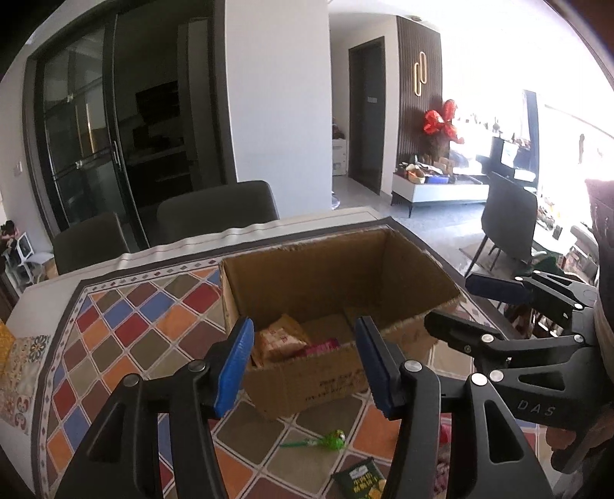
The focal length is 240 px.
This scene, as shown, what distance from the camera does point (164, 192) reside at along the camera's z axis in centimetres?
275.9

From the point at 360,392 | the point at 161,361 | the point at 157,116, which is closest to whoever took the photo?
the point at 360,392

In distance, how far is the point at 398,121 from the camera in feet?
6.661

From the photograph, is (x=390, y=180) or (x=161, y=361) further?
(x=390, y=180)

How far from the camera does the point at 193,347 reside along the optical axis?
1.076 ft

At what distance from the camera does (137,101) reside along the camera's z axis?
203.7 cm

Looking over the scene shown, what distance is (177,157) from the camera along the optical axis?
101.78 inches

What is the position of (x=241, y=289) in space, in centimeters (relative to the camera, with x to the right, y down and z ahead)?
(-7.7, 3.5, 28.6)

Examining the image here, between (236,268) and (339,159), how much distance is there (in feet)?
11.526

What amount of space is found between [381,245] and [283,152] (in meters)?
1.140

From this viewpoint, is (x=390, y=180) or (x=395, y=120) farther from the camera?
(x=390, y=180)

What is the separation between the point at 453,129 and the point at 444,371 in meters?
2.670

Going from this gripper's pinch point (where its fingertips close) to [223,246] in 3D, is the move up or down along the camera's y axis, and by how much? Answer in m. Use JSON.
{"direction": "up", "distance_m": 0.072}

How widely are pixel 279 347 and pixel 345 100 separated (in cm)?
362.3

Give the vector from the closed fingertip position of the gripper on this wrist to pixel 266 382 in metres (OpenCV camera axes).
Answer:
(-0.029, 0.060, 0.036)

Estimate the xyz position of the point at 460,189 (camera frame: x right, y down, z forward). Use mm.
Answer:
(1849, -843, 2255)

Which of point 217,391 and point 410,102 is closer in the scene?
point 217,391

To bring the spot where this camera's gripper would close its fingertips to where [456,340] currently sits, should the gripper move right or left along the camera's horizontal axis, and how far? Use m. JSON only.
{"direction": "right", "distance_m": 0.083}

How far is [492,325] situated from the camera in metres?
0.322

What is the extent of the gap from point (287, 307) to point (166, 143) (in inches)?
133.65

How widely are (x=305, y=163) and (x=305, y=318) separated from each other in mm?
1193

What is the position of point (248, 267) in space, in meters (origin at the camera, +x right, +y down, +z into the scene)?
(-0.065, 0.008, 0.270)

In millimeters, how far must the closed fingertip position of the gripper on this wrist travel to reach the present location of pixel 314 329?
229

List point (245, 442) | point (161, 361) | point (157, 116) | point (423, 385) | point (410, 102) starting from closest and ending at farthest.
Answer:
point (423, 385), point (245, 442), point (161, 361), point (410, 102), point (157, 116)

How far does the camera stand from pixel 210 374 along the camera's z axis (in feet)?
0.247

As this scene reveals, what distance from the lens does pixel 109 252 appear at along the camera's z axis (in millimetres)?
608

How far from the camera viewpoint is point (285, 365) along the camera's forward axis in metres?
0.157
